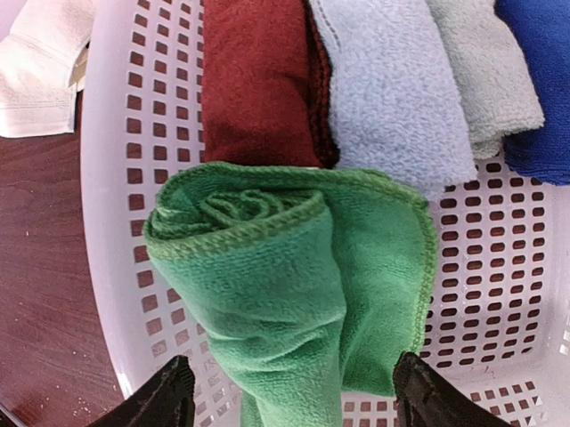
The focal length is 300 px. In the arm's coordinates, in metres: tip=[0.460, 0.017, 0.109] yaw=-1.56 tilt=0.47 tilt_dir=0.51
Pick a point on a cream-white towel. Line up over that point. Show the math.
Cream-white towel: at (500, 100)
Where the gripper would land: (301, 358)
Offset right in the image: about 0.078 m
Offset up in the image: about 0.095 m
Image right, in the arm's axes = (cos(yaw), sin(yaw)) = (cos(-1.56), sin(-1.56)) = (0.011, -1.000)
Image up, in the arm's axes = (-sin(yaw), cos(yaw)) = (1.000, 0.011)
Move = offset right * image right + offset up * image up = 0.078 * (0.011, -1.000) + 0.095 * (1.000, 0.011) = (0.096, -0.077) m
Target = tip + move = (0.460, 0.017) + (0.096, -0.077) = (0.556, -0.060) m
Distance to move = sqrt(0.096^2 + (-0.077)^2) = 0.123 m
Already lined up (within 0.02 m)? 0.123 >= 0.02, so no
